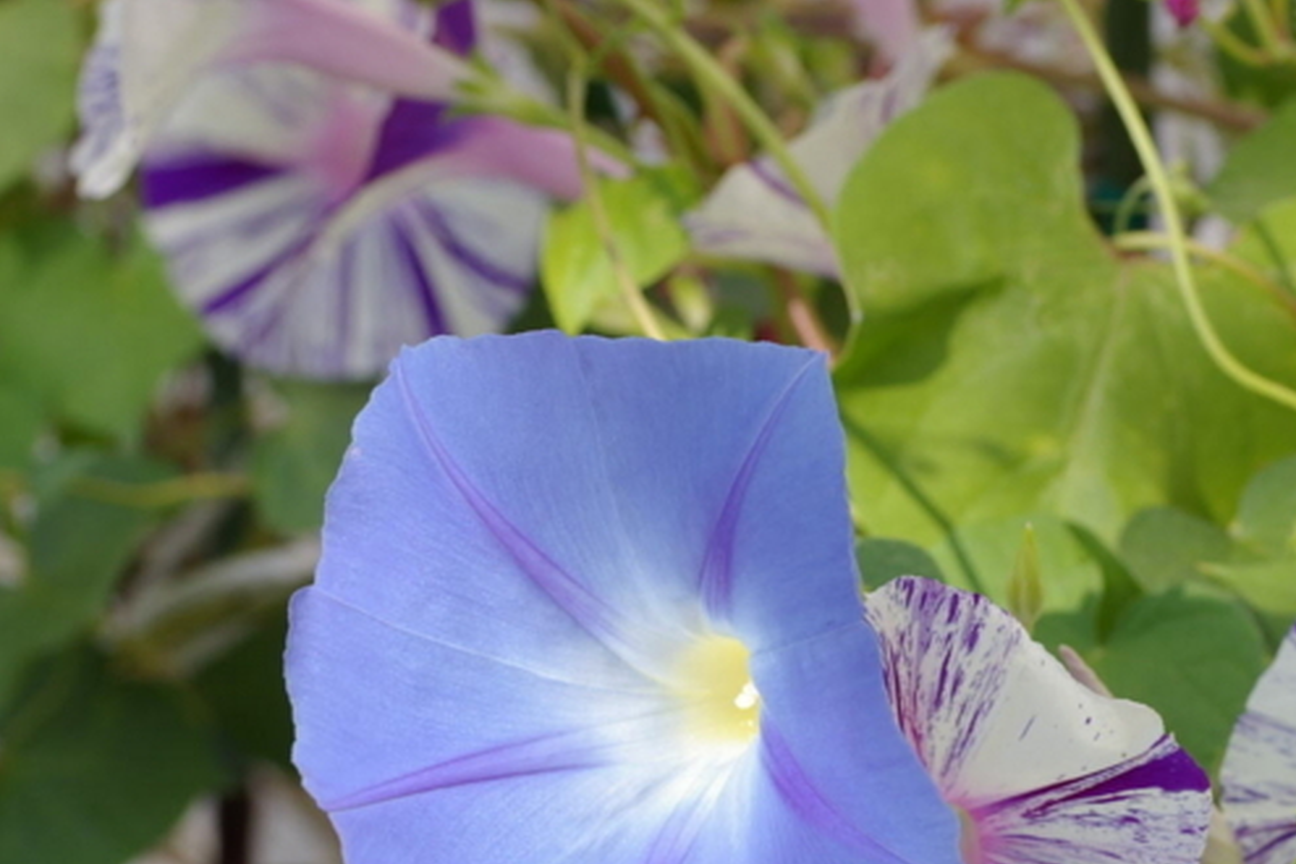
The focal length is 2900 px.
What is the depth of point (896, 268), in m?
0.36
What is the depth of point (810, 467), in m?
0.27
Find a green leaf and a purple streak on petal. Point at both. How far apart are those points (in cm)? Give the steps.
Green leaf: pixel (1035, 336), depth ≈ 36.8 cm
Purple streak on petal: pixel (511, 532), depth ≈ 29.3 cm
Difference in the image plane ≈ 6.7 cm
Depth difference = 36.8 − 29.3 = 7.5 cm
Distance = √(difference in the image plane² + depth difference²) = √(6.7² + 7.5²) = 10.1 cm
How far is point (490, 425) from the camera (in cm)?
28.8
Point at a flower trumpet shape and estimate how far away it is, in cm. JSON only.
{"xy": [611, 718], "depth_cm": 30.0}
